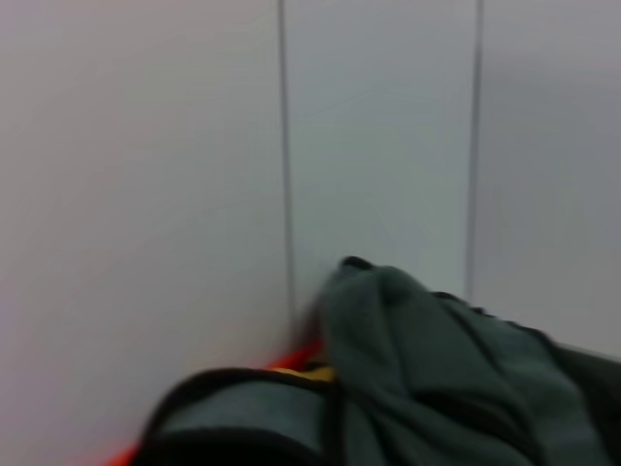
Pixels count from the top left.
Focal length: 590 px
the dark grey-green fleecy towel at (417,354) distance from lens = 39.3 cm
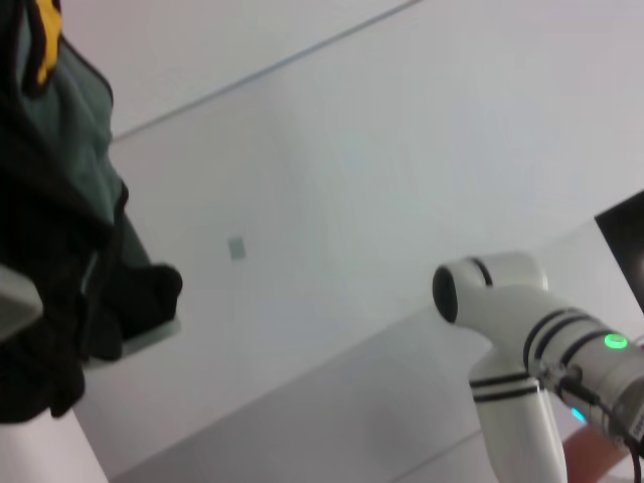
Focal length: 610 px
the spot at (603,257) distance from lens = 147.2 cm
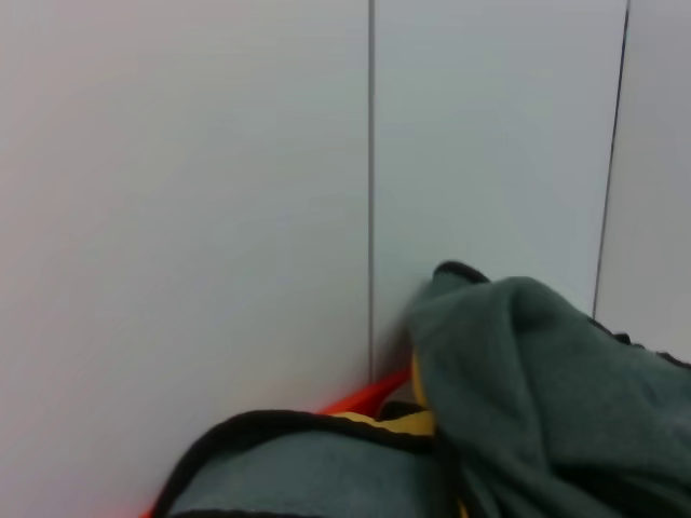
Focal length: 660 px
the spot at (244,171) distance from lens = 26.3 cm
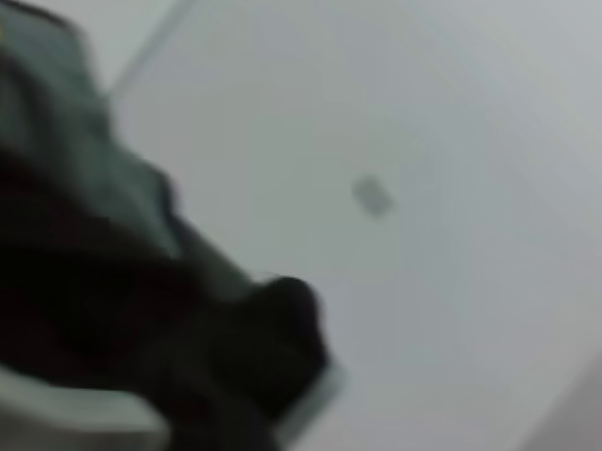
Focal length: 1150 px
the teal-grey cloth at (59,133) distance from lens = 42.4 cm
